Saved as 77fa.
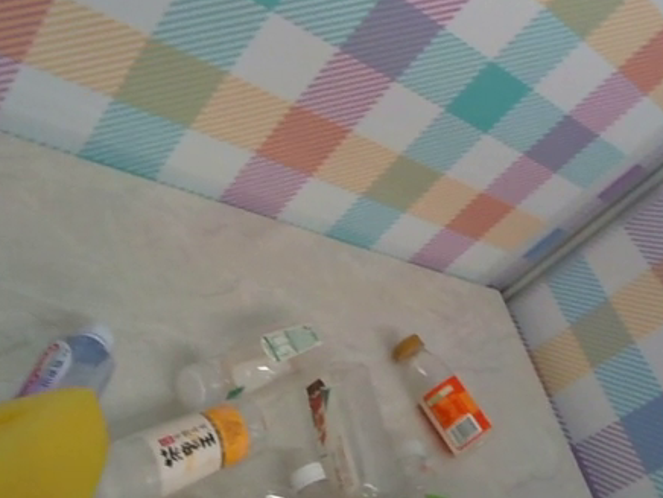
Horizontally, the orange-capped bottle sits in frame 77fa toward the right.
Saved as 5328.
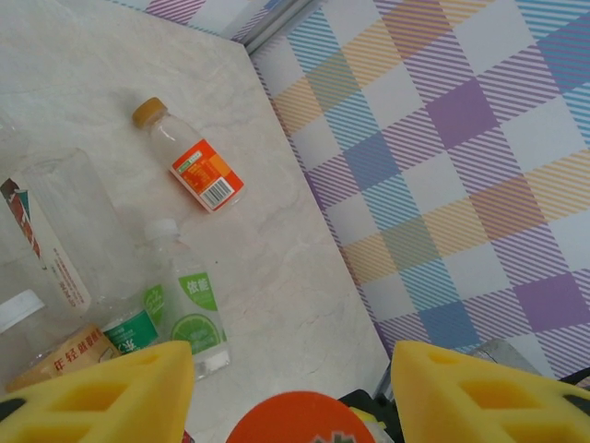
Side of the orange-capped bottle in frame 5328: left.
